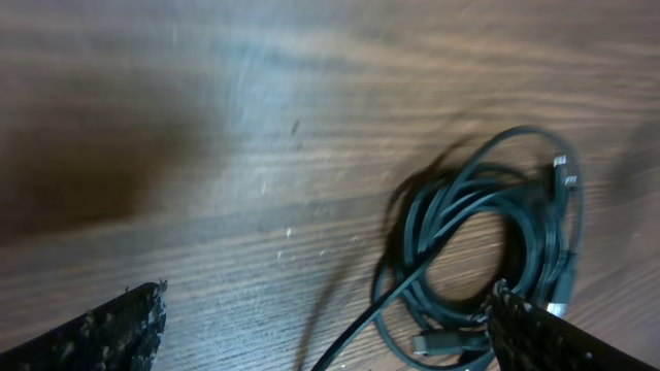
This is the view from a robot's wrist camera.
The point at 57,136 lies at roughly 11.0cm from the camera.
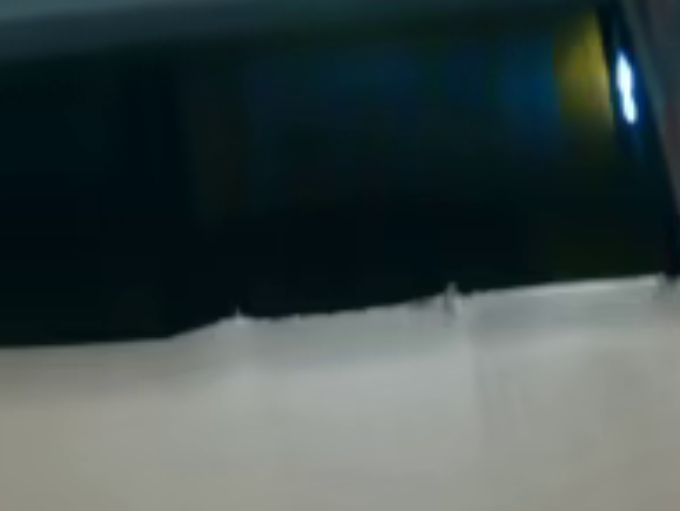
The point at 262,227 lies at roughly 295.9cm from the camera.
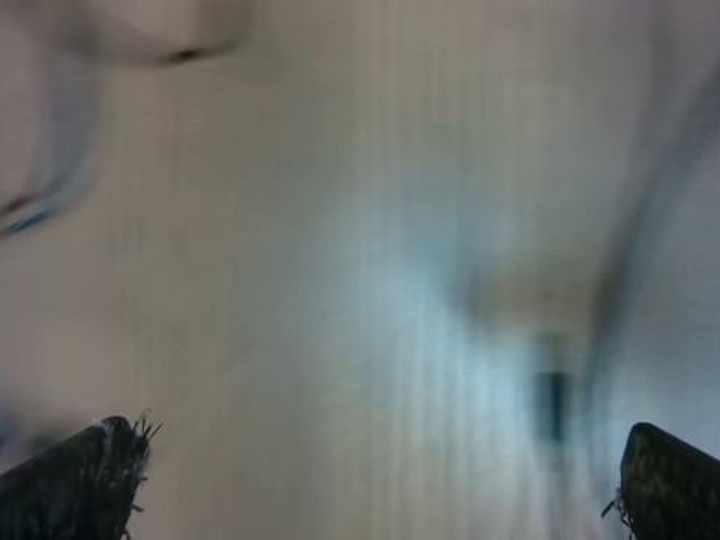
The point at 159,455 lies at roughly 29.1cm from the camera.
